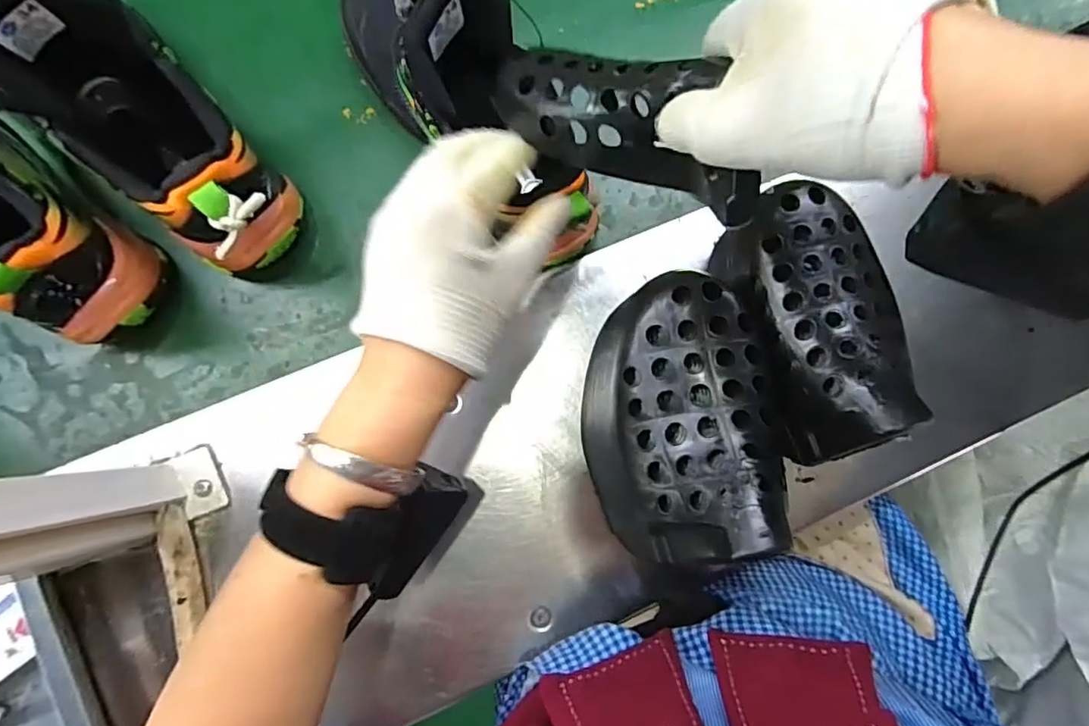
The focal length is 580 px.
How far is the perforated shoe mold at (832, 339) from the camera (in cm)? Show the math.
Opposite edges: (766, 189), (874, 447)
Real size ~ 14.3 cm
Size in the image = sqrt((874 - 766)**2 + (447 - 189)**2) = 280 px
Depth = focal length * real size / size in the image = 580 * 14.3 / 280 = 29.6 cm
